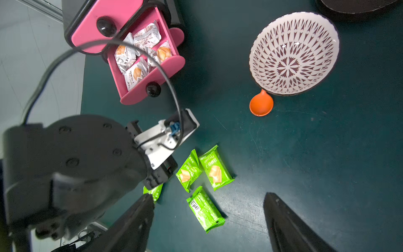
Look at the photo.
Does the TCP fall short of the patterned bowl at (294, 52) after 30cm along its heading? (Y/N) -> N
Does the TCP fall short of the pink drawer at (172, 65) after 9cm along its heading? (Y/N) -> Y
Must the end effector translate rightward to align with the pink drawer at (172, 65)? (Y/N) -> N
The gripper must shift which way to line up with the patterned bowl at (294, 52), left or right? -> right
